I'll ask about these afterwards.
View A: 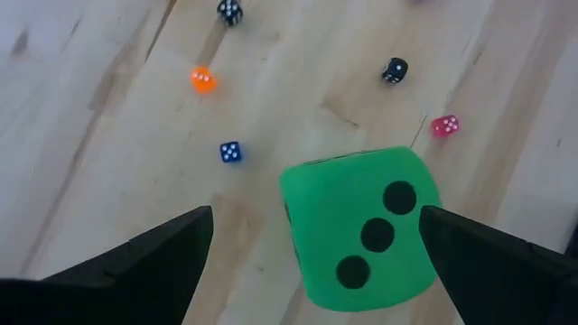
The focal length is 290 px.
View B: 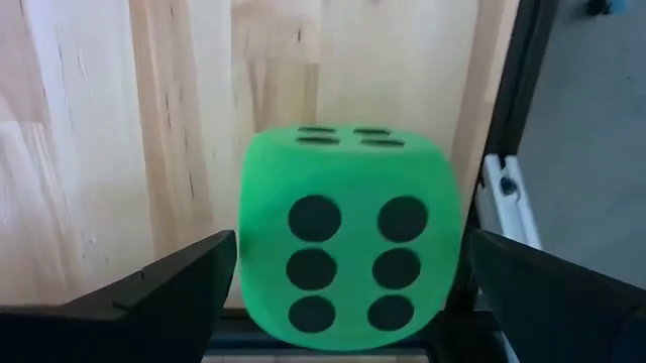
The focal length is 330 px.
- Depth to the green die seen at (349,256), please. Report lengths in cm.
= 10.9
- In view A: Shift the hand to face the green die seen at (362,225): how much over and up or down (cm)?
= 2.4 to the right and 2.1 down
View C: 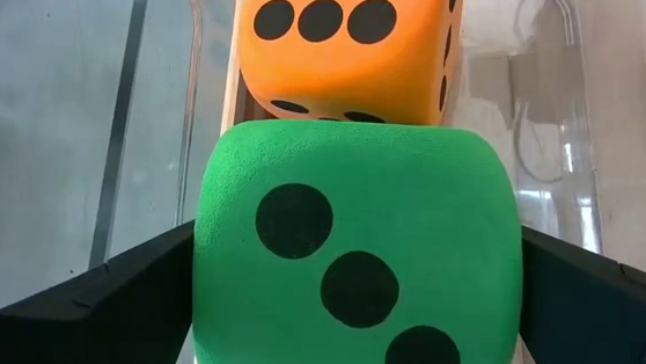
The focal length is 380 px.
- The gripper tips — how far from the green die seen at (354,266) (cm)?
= 2.6
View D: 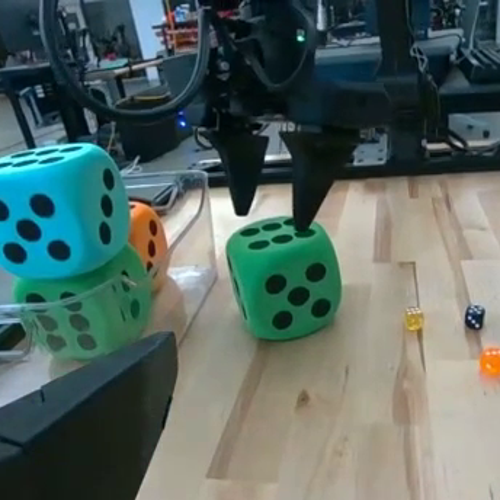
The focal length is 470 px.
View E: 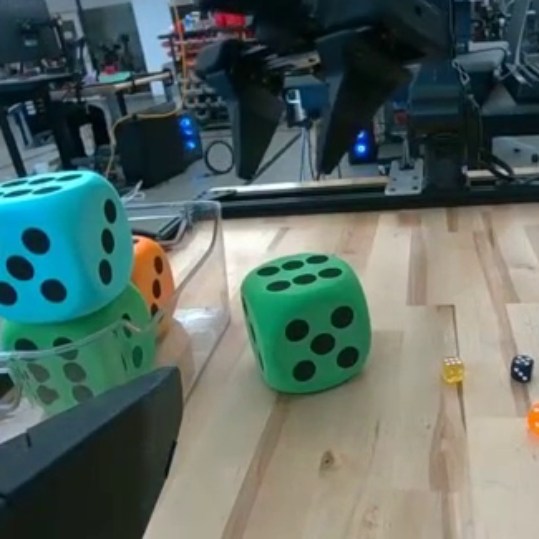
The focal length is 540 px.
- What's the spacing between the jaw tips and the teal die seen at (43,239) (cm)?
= 27.4
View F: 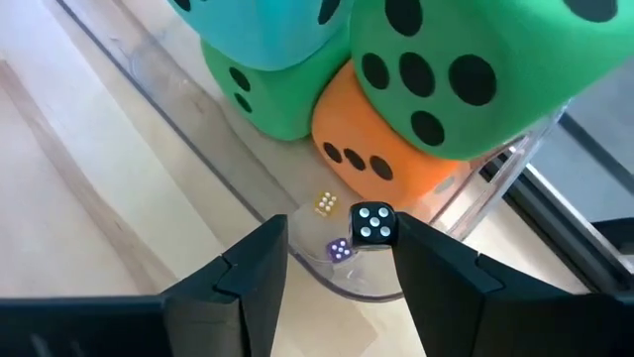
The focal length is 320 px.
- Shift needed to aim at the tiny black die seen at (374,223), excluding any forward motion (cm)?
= 0.9 to the right and 0.5 up
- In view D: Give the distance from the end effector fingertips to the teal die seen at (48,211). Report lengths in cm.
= 27.5
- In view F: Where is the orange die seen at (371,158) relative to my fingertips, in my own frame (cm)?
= 2.1 to the right, 0.4 up and 7.3 forward
